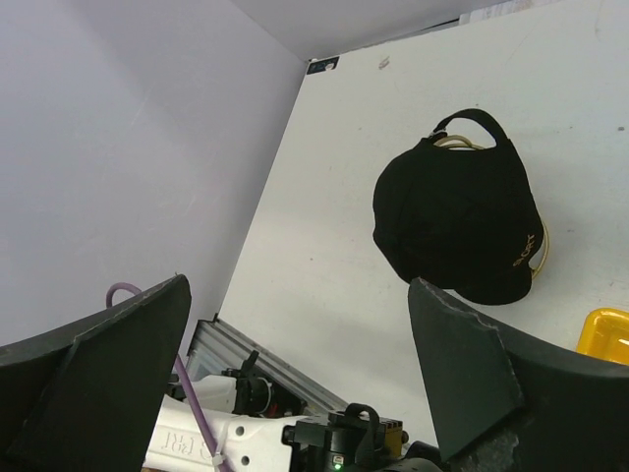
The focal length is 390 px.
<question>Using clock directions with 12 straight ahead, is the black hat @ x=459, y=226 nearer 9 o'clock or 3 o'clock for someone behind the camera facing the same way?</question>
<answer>3 o'clock</answer>
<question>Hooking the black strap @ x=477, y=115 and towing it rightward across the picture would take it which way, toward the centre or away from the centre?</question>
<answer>away from the centre</answer>
